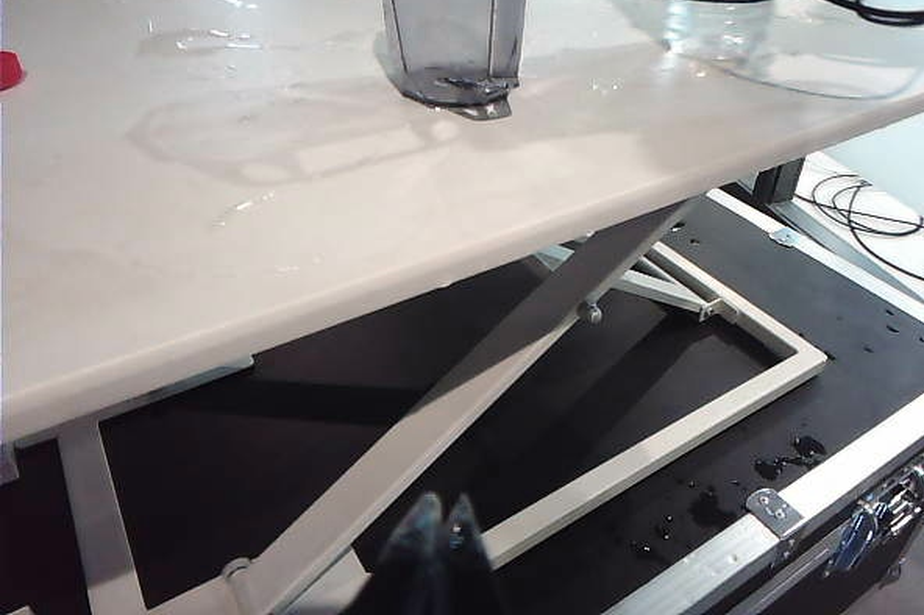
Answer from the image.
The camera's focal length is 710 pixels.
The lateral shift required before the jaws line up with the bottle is 141mm to the right.
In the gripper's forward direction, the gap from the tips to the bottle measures 417mm.
